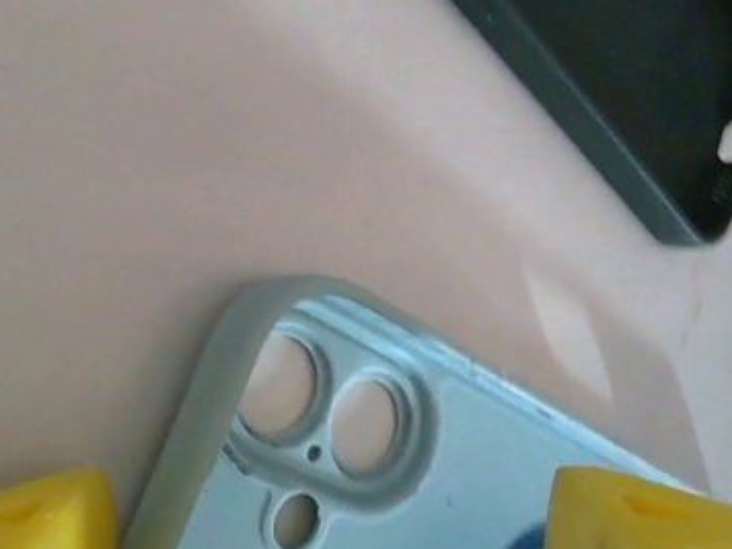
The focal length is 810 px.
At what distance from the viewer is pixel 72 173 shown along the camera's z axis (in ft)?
0.316

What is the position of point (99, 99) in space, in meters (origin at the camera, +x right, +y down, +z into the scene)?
(-0.034, -0.022, 0.098)

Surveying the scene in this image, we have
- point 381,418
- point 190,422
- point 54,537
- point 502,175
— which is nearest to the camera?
point 54,537

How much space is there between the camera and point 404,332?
0.121m

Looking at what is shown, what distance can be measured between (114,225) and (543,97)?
8.8 cm

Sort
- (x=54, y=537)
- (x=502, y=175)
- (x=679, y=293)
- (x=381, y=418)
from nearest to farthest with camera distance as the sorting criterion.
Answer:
(x=54, y=537) < (x=381, y=418) < (x=502, y=175) < (x=679, y=293)

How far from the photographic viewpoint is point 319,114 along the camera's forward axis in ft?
0.396

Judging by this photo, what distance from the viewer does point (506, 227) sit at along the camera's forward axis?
14.8 cm

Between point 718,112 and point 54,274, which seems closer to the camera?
point 54,274

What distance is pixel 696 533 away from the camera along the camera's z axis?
7.7 cm

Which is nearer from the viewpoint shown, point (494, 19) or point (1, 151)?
point (1, 151)

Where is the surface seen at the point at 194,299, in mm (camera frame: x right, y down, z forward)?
(-23, 3, 107)

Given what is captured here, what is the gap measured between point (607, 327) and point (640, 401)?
19 mm

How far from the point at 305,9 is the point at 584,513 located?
0.259ft

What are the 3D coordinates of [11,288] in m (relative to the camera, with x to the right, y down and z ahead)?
(-0.041, 0.002, 0.091)

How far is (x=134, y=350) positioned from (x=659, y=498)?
0.062 m

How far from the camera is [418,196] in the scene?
0.134 m

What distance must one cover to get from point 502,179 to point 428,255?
0.077 feet

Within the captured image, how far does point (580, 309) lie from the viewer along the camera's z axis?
0.529 feet

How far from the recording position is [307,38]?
0.119 metres

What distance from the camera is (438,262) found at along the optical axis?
13.6 centimetres

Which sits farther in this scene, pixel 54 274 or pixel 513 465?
pixel 513 465

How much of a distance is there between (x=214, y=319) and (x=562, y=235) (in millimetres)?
77
